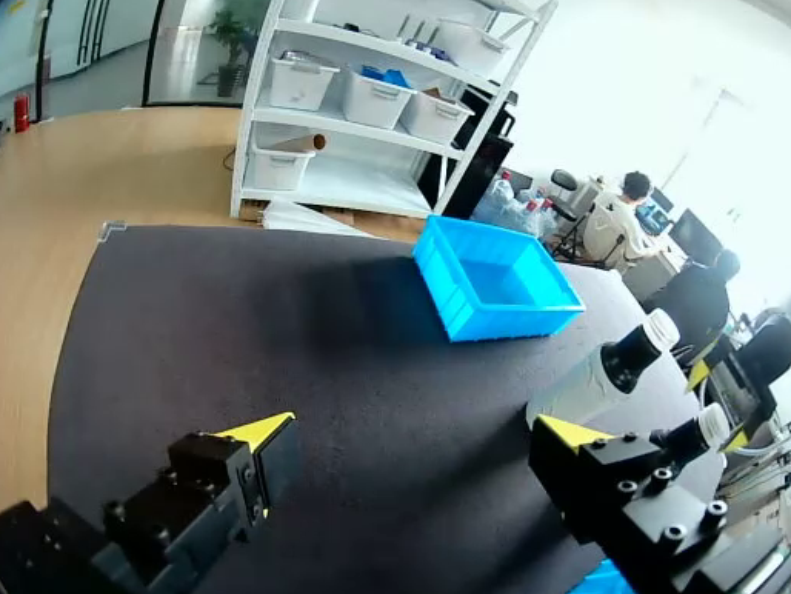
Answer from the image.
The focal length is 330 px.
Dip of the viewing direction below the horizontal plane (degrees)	42
